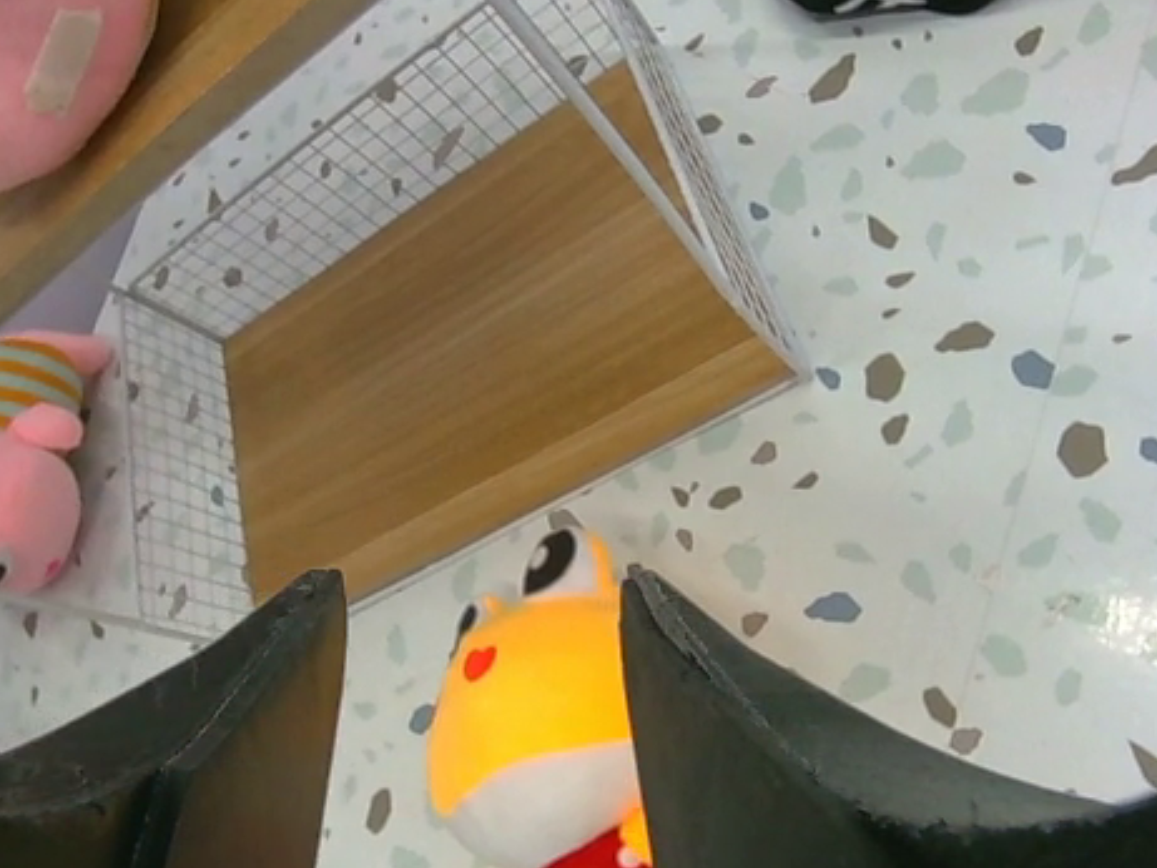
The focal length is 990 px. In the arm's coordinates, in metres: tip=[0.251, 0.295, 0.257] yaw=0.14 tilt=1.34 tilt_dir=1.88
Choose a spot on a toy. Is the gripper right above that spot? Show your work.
Toy: pixel (543, 721)
Spot straight below the gripper: (890, 758)
Offset right in the image ≈ -0.081 m
Offset up in the image ≈ 0.008 m
Image right, in the arm's axes = (cos(yaw), sin(yaw)) = (cos(0.14), sin(0.14)) = (0.990, 0.140)
Image up, in the arm's axes = (-sin(yaw), cos(yaw)) = (-0.140, 0.990)
Move = offset right × image right + offset up × image up = -0.081 × (0.990, 0.140) + 0.008 × (-0.140, 0.990) = (-0.081, -0.003) m
Goal = tip + move = (0.251, 0.295) + (-0.081, -0.003) = (0.170, 0.292) m
Length of the move = √((-0.081)² + (-0.003)²) = 0.081 m
Lined up (within 0.02 m)? 0.081 ≥ 0.02, so no
